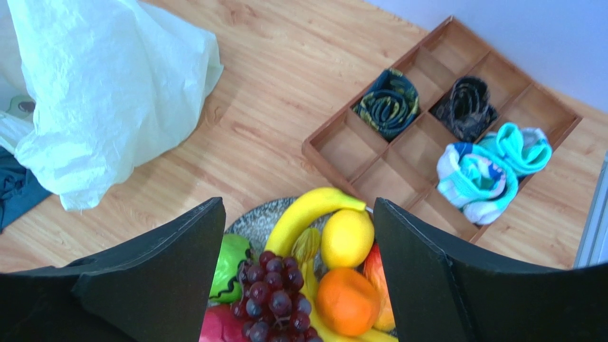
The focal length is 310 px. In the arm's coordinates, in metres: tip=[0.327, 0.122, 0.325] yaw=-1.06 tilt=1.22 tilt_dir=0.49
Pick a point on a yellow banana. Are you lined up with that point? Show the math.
Yellow banana: pixel (324, 200)
Spot straight below the gripper: (291, 249)
Error right in the image ≈ 0.044 m
Error up in the image ≈ 0.067 m
Image right, in the arm's axes = (cos(yaw), sin(yaw)) = (cos(-1.06), sin(-1.06)) = (0.489, -0.872)
Image up, in the arm's axes = (-sin(yaw), cos(yaw)) = (0.872, 0.489)
Move = error right × image right + error up × image up = 0.044 × (0.489, -0.872) + 0.067 × (0.872, 0.489) = (0.080, -0.006) m
Goal = tip + move = (0.327, 0.122) + (0.080, -0.006) = (0.407, 0.116) m
Distance to move = √(0.080² + (-0.006)²) = 0.080 m
Lined up (within 0.02 m)? 0.080 ≥ 0.02, so no
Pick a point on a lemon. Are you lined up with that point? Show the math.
Lemon: pixel (347, 236)
Spot straight below the gripper: (291, 249)
Error right in the image ≈ 0.069 m
Error up in the image ≈ 0.015 m
Image right, in the arm's axes = (cos(yaw), sin(yaw)) = (cos(-1.06), sin(-1.06)) = (0.489, -0.872)
Image up, in the arm's axes = (-sin(yaw), cos(yaw)) = (0.872, 0.489)
Move = error right × image right + error up × image up = 0.069 × (0.489, -0.872) + 0.015 × (0.872, 0.489) = (0.047, -0.053) m
Goal = tip + move = (0.327, 0.122) + (0.047, -0.053) = (0.374, 0.069) m
Distance to move = √(0.047² + (-0.053)²) = 0.071 m
Lined up (within 0.02 m)? 0.071 ≥ 0.02, so no
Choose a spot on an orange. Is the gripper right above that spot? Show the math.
Orange: pixel (347, 302)
Spot straight below the gripper: (291, 249)
Error right in the image ≈ 0.062 m
Error up in the image ≈ -0.059 m
Image right, in the arm's axes = (cos(yaw), sin(yaw)) = (cos(-1.06), sin(-1.06)) = (0.489, -0.872)
Image up, in the arm's axes = (-sin(yaw), cos(yaw)) = (0.872, 0.489)
Move = error right × image right + error up × image up = 0.062 × (0.489, -0.872) + (-0.059) × (0.872, 0.489) = (-0.021, -0.083) m
Goal = tip + move = (0.327, 0.122) + (-0.021, -0.083) = (0.306, 0.039) m
Distance to move = √((-0.021)² + (-0.083)²) = 0.086 m
Lined up (within 0.02 m)? 0.086 ≥ 0.02, so no
